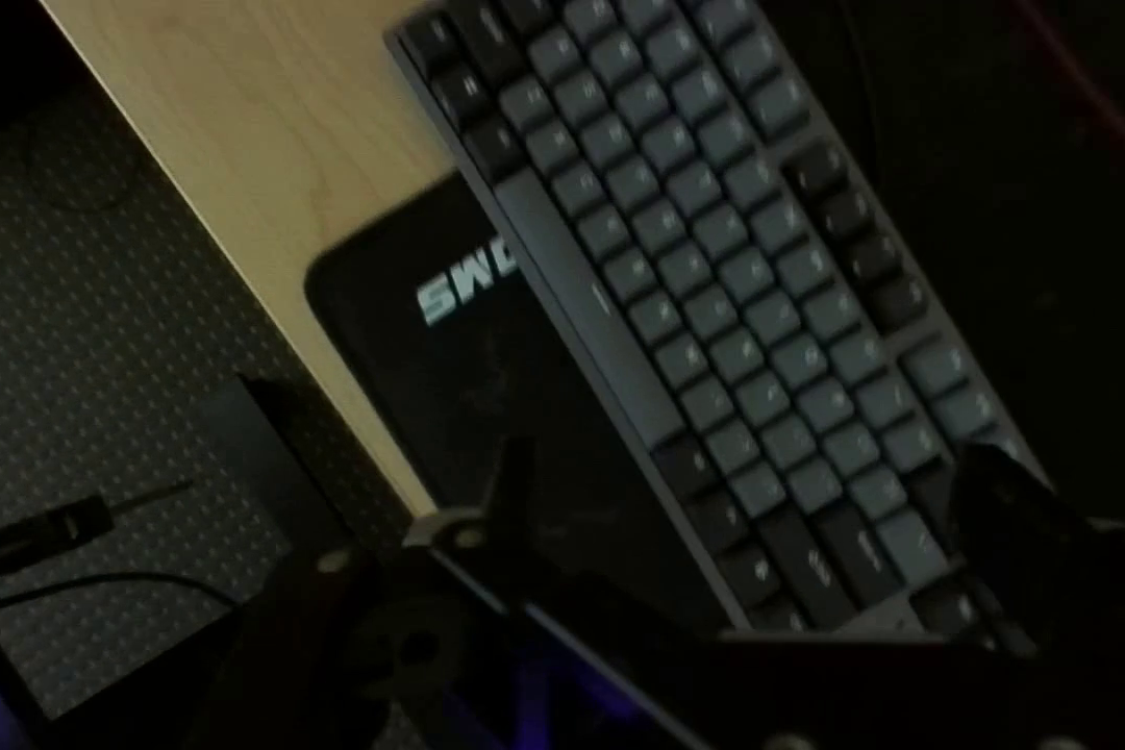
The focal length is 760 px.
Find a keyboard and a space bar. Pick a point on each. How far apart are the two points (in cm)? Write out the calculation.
Keyboard: at (667, 180), depth ≈ 29.2 cm
Space bar: at (547, 238), depth ≈ 29.4 cm
Gap across the image ≈ 5.1 cm
Depth gap = 29.4 − 29.2 = 0.2 cm
Total distance = √(gap across the image² + depth gap²) = √(5.1² + 0.2²) = 5.1 cm
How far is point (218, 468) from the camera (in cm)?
109.2
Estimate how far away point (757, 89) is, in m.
0.289
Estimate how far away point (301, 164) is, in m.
0.320
